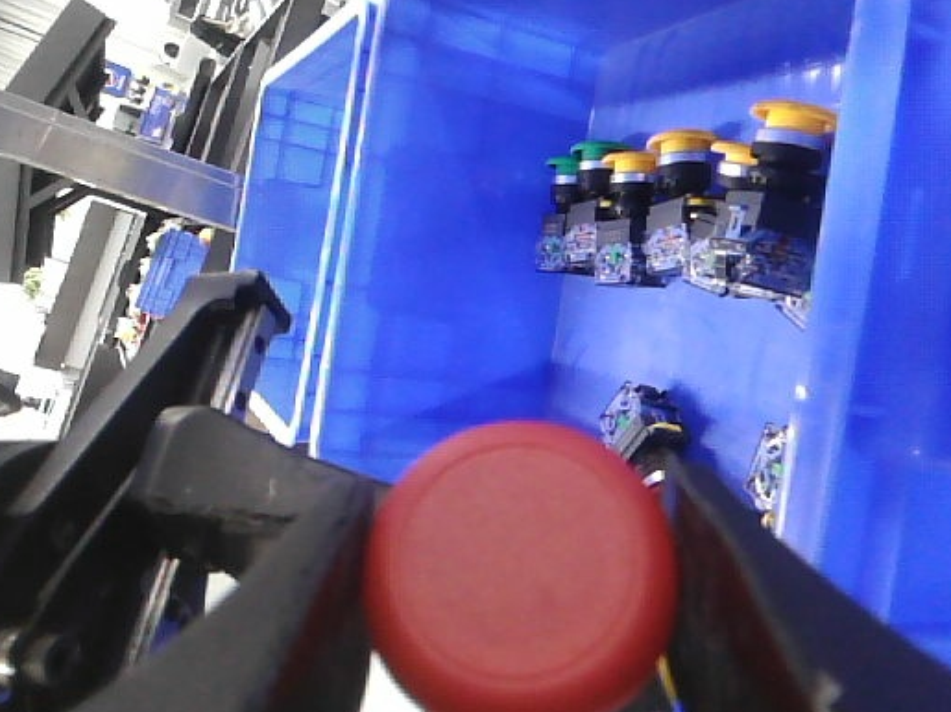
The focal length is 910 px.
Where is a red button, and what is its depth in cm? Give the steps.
Position in the image: (525, 574)
Edges: (366, 583), (676, 583)
Apparent size = 676 - 366 = 310 px
Actual size ≈ 3.5 cm
Distance = focal length * actual size / apparent size = 910 * 3.5 / 310 = 10.3 cm
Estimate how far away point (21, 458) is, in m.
0.176
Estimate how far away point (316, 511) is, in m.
0.102
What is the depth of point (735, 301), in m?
0.467
